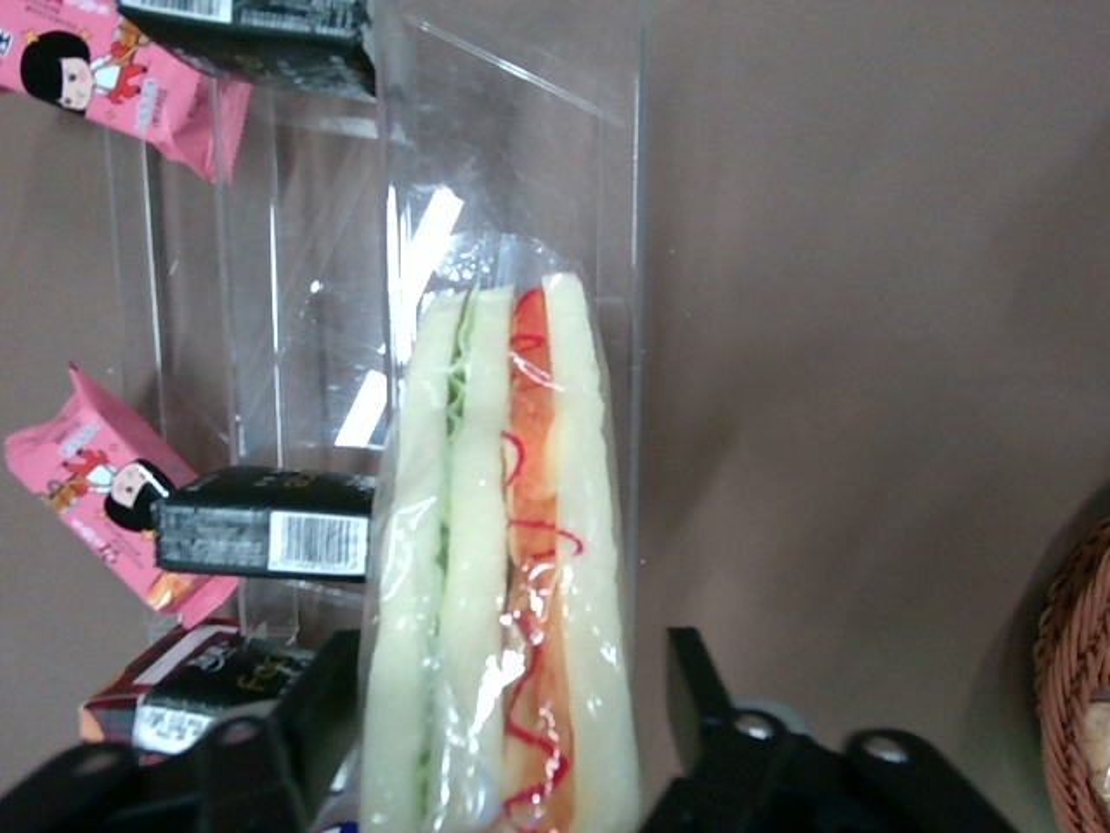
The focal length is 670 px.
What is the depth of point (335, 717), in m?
0.126
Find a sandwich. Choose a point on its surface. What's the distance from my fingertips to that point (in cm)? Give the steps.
Where the fingertips would meet: pixel (520, 647), depth ≈ 15.5 cm
Sandwich: pixel (498, 729), depth ≈ 12.0 cm
Forward = object depth - fingertip depth = 12.0 - 15.5 = -3.5 cm
Right of the fingertips ≈ -0.2 cm
Down from the fingertips ≈ 0.3 cm
Straight-line distance = sqrt(forward^2 + right^2 + down^2) = sqrt((-3.5)^2 + (-0.2)^2 + 0.3^2) = 3.5 cm
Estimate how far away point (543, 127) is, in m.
0.328
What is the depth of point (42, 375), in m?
0.355
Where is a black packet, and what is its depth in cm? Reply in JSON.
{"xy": [255, 521], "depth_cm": 21.9}
